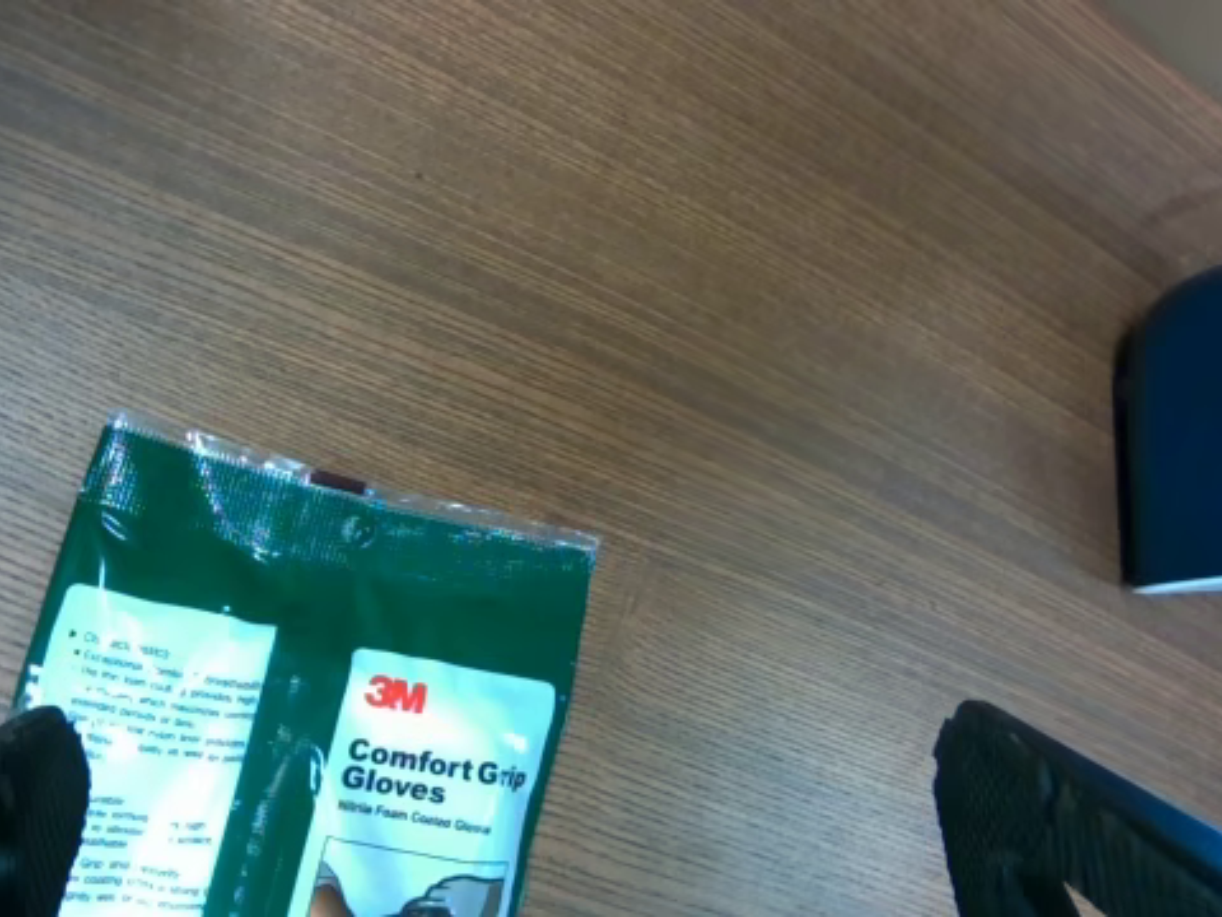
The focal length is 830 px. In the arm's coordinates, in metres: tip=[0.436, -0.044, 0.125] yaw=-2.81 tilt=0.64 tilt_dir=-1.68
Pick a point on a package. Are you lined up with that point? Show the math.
Package: pixel (301, 653)
Going straight down, the gripper lands at: (364, 643)
Error right in the picture ≈ -0.016 m
Error up in the picture ≈ -0.002 m
Picture right, in the arm's axes = (cos(yaw), sin(yaw)) = (cos(-2.81), sin(-2.81)) = (-0.946, -0.326)
Picture up, in the arm's axes = (-sin(yaw), cos(yaw)) = (0.326, -0.946)
Move = error right * picture right + error up * picture up = -0.016 * (-0.946, -0.326) + (-0.002) * (0.326, -0.946) = (0.014, 0.007) m
Goal = tip + move = (0.436, -0.044) + (0.014, 0.007) = (0.450, -0.037) m
Distance to move = sqrt(0.014^2 + 0.007^2) = 0.016 m
Lined up (within 0.02 m)? 0.016 < 0.02, so yes
